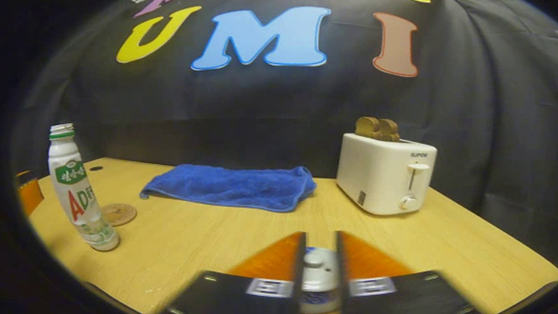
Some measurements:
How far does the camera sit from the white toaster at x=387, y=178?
28.8 cm
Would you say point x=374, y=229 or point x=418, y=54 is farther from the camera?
Point x=418, y=54
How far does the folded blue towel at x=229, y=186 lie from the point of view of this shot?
38.4 cm
